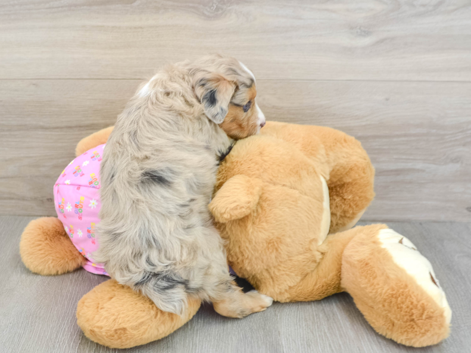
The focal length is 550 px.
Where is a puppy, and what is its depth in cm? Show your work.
Pixel: (175, 185)
Edges: (161, 308), (191, 62)
Size in the image = √((191 - 161)² + (308 - 62)²) = 248 px
Physical size ≈ 25.8 cm
Distance from the camera = focal length × physical size / size in the image = 550 × 25.8 / 248 = 57.2 cm
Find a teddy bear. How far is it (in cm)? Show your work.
Pixel: (275, 240)
Edges: (19, 249), (406, 240)
Size in the image = √((406 - 19)² + (249 - 240)²) = 387 px
Physical size ≈ 42.2 cm
Distance from the camera = focal length × physical size / size in the image = 550 × 42.2 / 387 = 60.0 cm
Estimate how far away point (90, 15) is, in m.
0.714
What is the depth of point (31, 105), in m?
0.774
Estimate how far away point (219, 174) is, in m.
0.609
